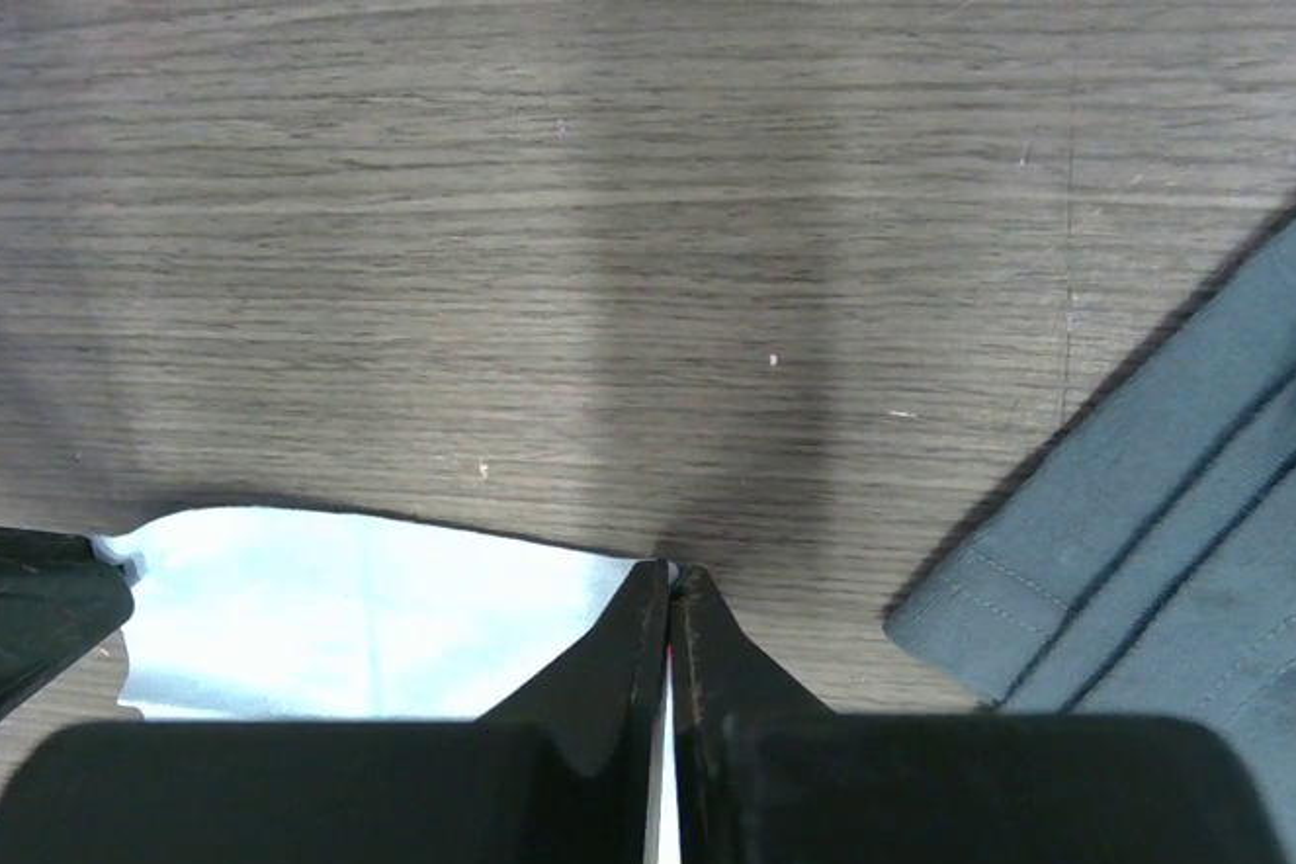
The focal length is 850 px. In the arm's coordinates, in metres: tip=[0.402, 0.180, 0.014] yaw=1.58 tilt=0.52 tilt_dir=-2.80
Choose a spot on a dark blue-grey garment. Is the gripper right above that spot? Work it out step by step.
Dark blue-grey garment: at (1242, 571)
Going straight down, the gripper lands at: (665, 578)
Gap right in the image ≈ 0.088 m
Gap up in the image ≈ 0.014 m
Image right, in the arm's axes = (cos(yaw), sin(yaw)) = (cos(1.58), sin(1.58)) = (-0.009, 1.000)
Image up, in the arm's axes = (-sin(yaw), cos(yaw)) = (-1.000, -0.009)
Move = gap right × image right + gap up × image up = 0.088 × (-0.009, 1.000) + 0.014 × (-1.000, -0.009) = (-0.015, 0.088) m
Goal = tip + move = (0.402, 0.180) + (-0.015, 0.088) = (0.387, 0.268) m
Length of the move = √((-0.015)² + 0.088²) = 0.089 m
Lined up (within 0.02 m)? 0.089 ≥ 0.02, so no
